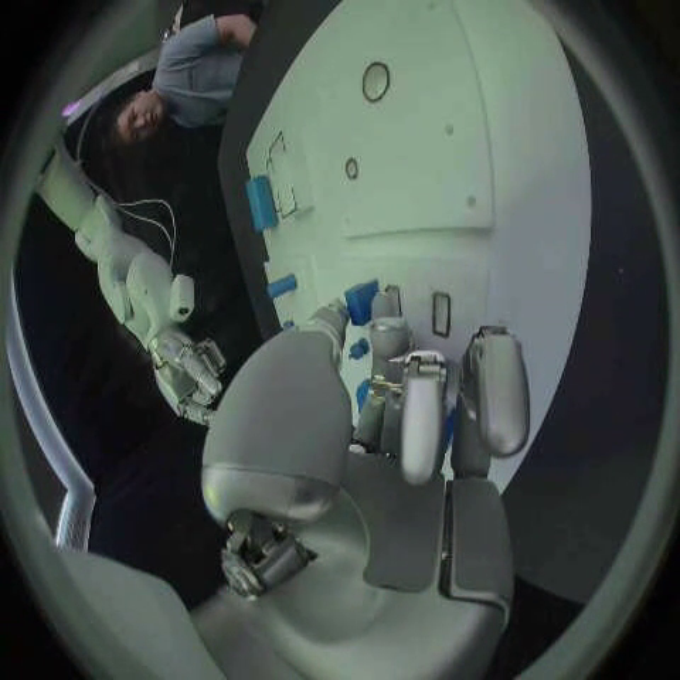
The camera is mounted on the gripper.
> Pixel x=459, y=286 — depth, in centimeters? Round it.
Roughly 9 centimeters from the viewpoint.
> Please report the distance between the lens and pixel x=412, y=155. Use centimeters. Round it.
Approximately 8 centimeters.
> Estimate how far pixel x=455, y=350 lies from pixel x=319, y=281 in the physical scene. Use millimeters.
Approximately 148 millimeters.
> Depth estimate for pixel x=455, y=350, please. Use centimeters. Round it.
Pixel x=455, y=350 sits about 11 centimeters away.
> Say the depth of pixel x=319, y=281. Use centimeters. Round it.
It's 21 centimeters away.
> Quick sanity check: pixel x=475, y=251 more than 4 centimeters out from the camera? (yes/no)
Yes
